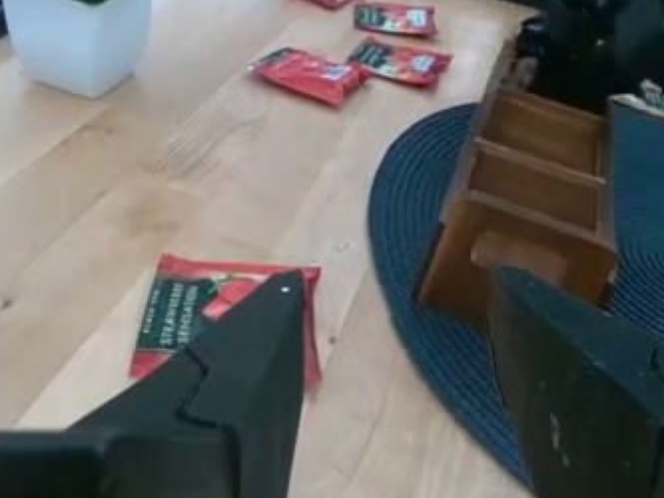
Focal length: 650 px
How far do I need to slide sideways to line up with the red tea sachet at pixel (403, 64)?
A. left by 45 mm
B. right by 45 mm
B.

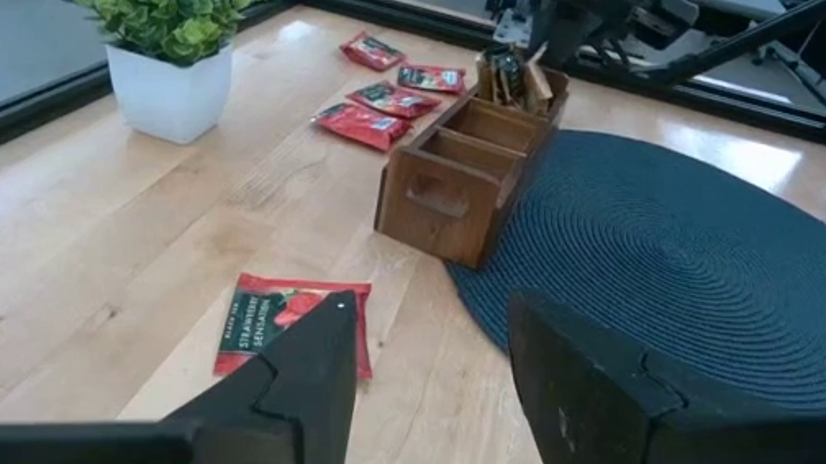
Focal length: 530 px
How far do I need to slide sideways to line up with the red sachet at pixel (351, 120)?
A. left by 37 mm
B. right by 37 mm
A.

